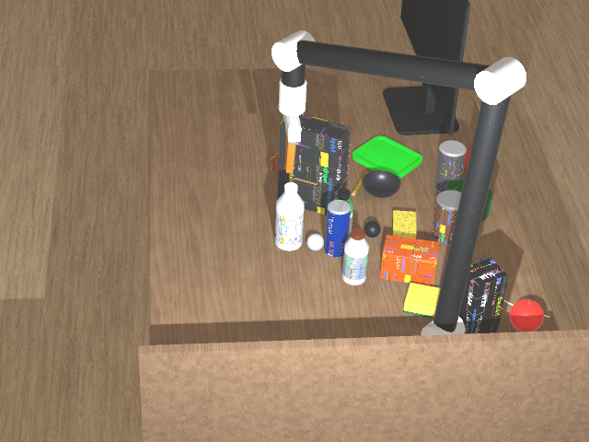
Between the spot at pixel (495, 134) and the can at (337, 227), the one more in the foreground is the spot at pixel (495, 134).
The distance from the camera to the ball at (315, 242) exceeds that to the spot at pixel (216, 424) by 0.5 meters.
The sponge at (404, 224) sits 3.0 meters from the camera.
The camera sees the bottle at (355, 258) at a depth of 2.8 meters.
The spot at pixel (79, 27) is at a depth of 5.1 meters.
